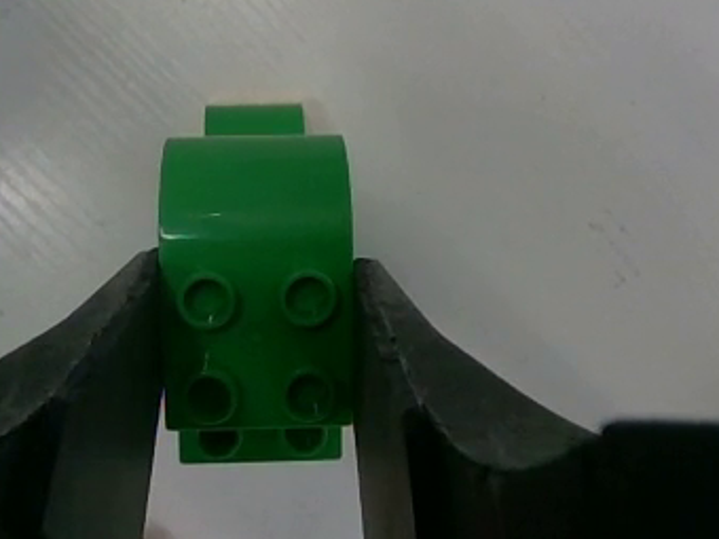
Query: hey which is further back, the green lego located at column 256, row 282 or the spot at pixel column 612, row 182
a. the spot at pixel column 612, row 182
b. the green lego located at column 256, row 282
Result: a
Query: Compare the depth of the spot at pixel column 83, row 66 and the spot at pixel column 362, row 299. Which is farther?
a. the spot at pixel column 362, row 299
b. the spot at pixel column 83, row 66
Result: b
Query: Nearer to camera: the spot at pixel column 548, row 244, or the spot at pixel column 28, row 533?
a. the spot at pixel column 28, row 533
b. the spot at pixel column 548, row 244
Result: a
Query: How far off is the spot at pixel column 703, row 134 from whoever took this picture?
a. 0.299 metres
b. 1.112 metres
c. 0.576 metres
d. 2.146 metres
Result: a
